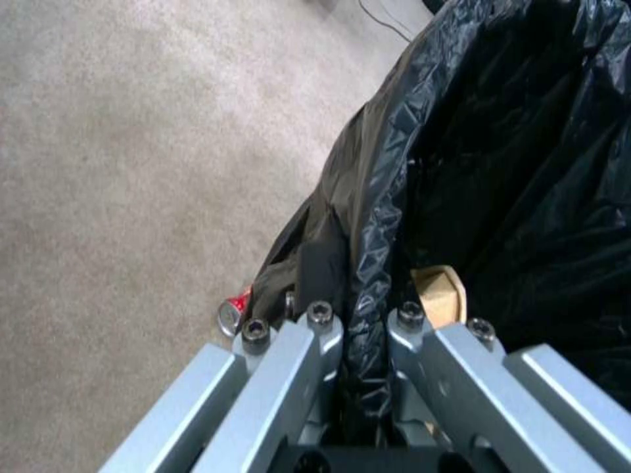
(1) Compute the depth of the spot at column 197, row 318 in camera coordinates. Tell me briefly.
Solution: The spot at column 197, row 318 has a depth from the camera of 54.8 cm.
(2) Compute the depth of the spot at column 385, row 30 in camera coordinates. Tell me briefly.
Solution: The spot at column 385, row 30 has a depth from the camera of 195.7 cm.
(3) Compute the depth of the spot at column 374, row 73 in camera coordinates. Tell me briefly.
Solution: The spot at column 374, row 73 has a depth from the camera of 153.1 cm.
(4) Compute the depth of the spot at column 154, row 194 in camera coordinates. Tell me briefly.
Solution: The spot at column 154, row 194 has a depth from the camera of 60.6 cm.
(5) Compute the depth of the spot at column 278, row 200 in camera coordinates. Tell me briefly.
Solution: The spot at column 278, row 200 has a depth from the camera of 78.1 cm.
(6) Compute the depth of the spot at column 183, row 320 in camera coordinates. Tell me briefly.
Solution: The spot at column 183, row 320 has a depth from the camera of 53.3 cm.
